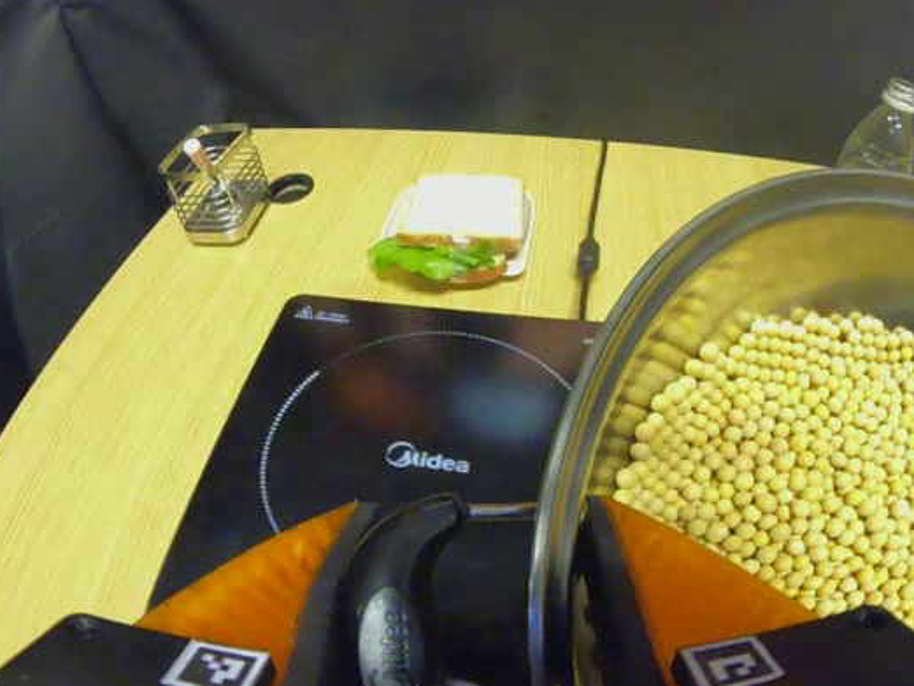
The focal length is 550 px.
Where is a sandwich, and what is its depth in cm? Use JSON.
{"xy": [455, 239], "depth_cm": 41.1}
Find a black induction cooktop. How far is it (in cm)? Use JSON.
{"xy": [400, 400], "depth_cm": 29.2}
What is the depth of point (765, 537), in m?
0.144
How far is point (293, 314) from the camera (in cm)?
34.0
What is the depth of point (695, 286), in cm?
17.3
